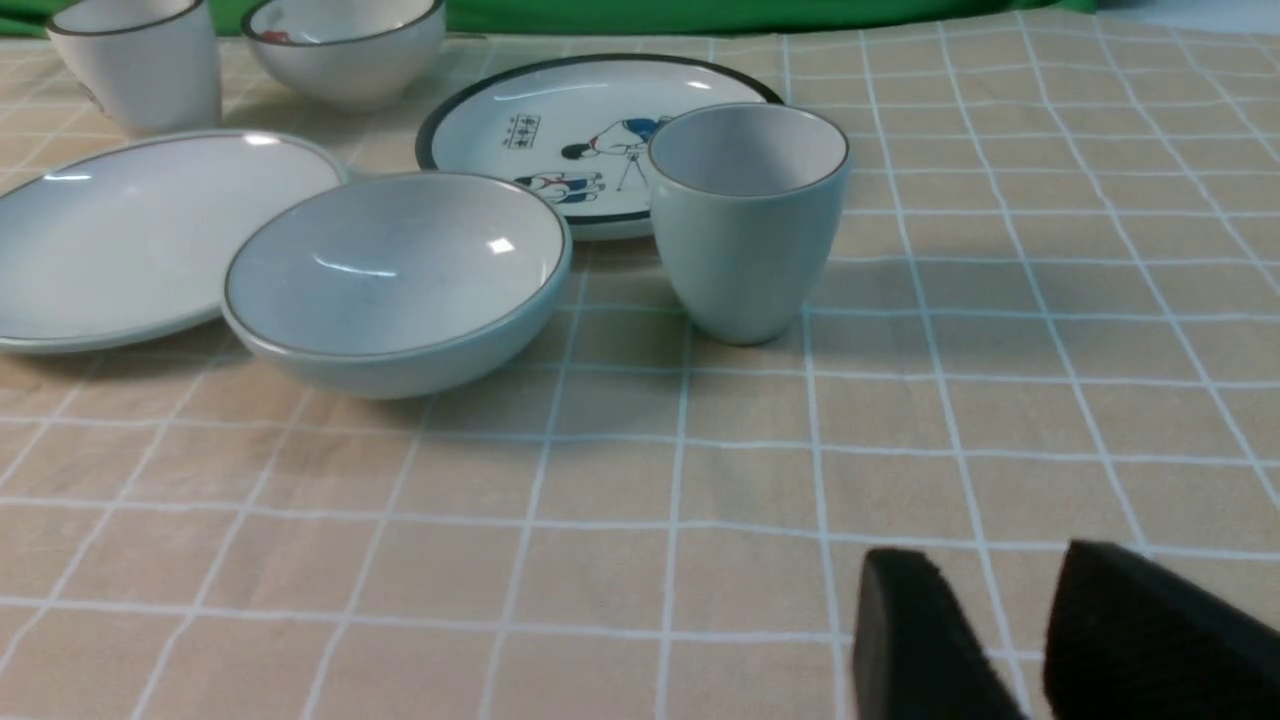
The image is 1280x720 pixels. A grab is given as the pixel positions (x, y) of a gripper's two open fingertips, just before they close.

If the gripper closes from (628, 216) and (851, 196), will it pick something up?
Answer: Yes

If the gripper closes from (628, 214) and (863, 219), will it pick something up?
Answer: Yes

